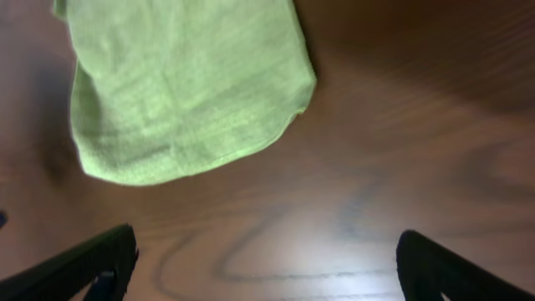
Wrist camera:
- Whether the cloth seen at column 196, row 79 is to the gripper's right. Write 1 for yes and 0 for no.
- 0
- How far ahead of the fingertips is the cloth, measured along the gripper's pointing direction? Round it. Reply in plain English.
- I'd say 20 cm.
